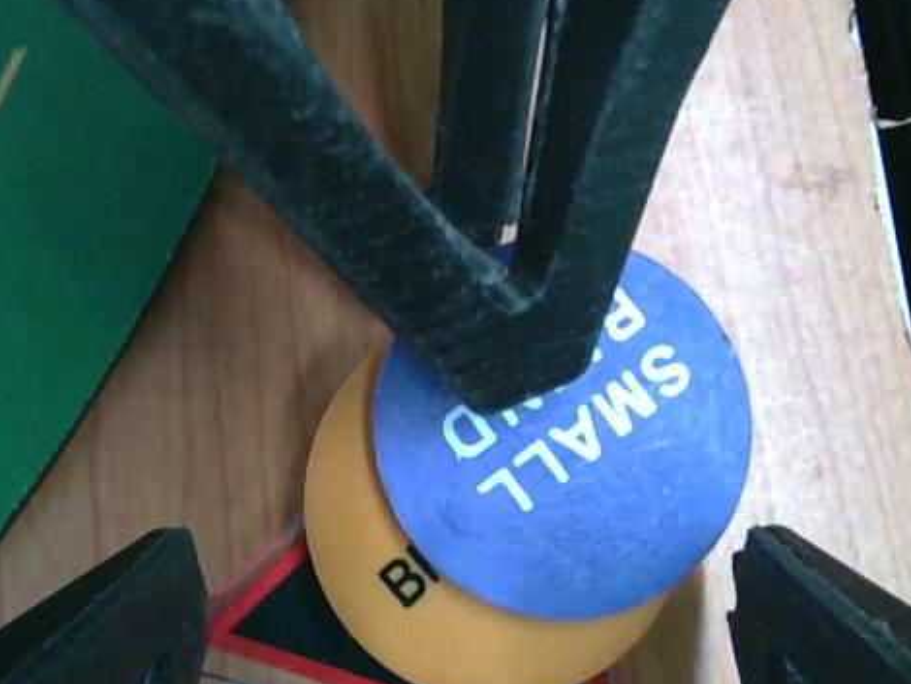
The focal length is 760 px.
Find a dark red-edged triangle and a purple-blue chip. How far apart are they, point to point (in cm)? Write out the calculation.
Dark red-edged triangle: at (282, 624), depth: about 10.3 cm
Purple-blue chip: at (566, 504), depth: about 9.1 cm
Offset across the image: about 4.2 cm
Depth offset = 10.3 - 9.1 = 1.2 cm
Total distance = sqrt(offset across the image^2 + depth offset^2) = sqrt(4.2^2 + 1.2^2) = 4.4 cm
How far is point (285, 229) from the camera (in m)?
0.115
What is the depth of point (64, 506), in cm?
10.9
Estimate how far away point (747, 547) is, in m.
0.091
